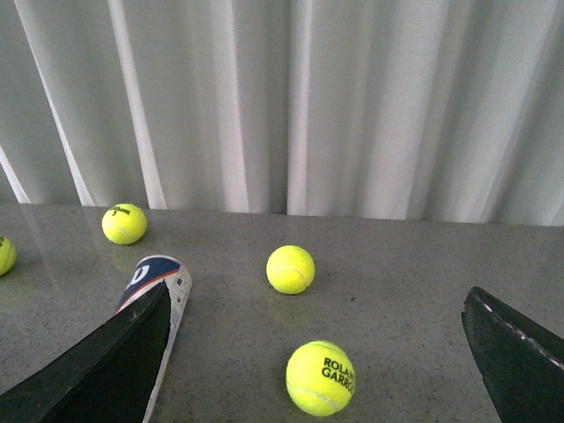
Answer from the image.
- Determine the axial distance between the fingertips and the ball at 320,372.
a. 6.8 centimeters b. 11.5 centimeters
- b.
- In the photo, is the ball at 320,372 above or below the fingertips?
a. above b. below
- b.
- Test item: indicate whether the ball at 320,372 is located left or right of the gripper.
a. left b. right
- b.
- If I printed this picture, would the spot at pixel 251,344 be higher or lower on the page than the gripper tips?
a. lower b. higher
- a.
